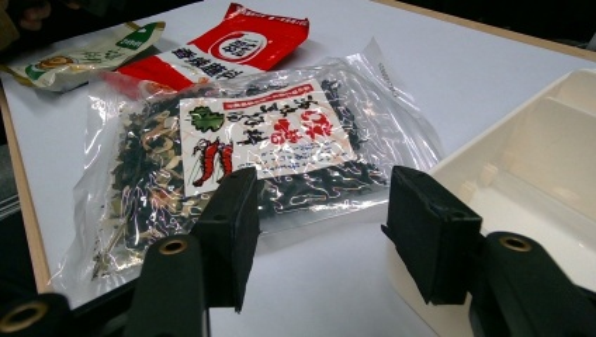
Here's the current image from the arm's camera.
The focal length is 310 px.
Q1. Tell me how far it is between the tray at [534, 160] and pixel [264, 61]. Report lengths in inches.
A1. about 10.5 inches

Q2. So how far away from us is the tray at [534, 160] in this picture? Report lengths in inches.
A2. about 7.9 inches

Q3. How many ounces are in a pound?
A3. 16 ounces

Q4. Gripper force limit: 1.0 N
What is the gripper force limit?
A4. 1.0 N

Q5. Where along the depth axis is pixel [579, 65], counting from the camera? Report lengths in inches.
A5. about 12.7 inches

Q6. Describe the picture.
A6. A black gripper is open above a white table holding several packaged items and an off-white plastic container.

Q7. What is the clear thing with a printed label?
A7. It is a sealed plastic package filled with dark and pale dried pieces.

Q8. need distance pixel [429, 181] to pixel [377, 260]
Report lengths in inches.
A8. about 4.2 inches

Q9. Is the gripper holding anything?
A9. No, it's empty.

